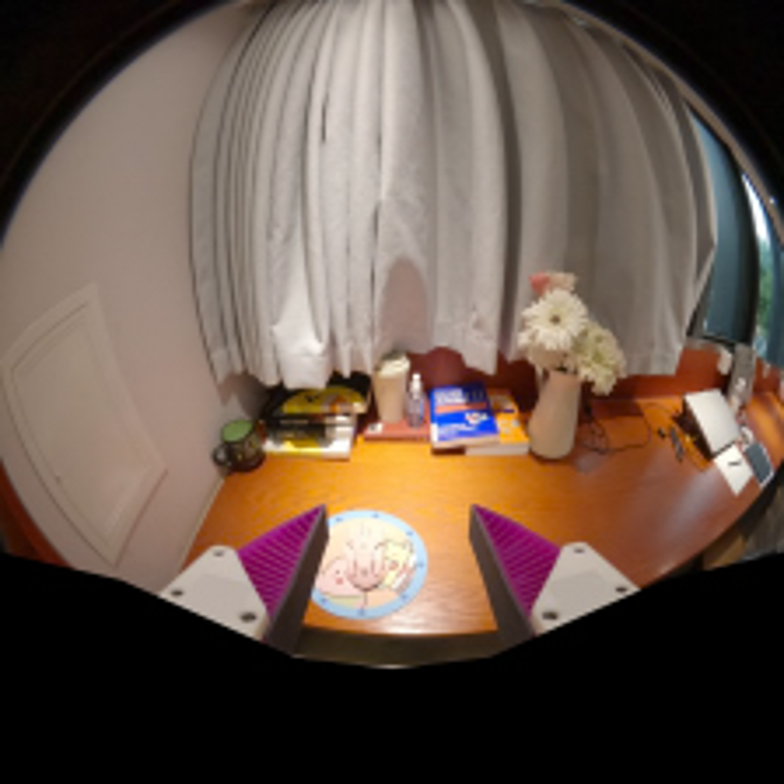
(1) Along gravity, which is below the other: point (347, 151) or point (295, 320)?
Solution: Point (295, 320)
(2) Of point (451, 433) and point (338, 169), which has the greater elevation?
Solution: Point (338, 169)
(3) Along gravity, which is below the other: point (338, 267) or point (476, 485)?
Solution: Point (476, 485)
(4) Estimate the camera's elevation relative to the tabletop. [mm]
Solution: 485 millimeters
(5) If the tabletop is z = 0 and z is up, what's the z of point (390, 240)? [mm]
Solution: 443 millimeters
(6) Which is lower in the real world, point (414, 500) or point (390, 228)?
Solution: Point (414, 500)
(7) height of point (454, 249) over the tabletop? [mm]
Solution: 410 millimeters
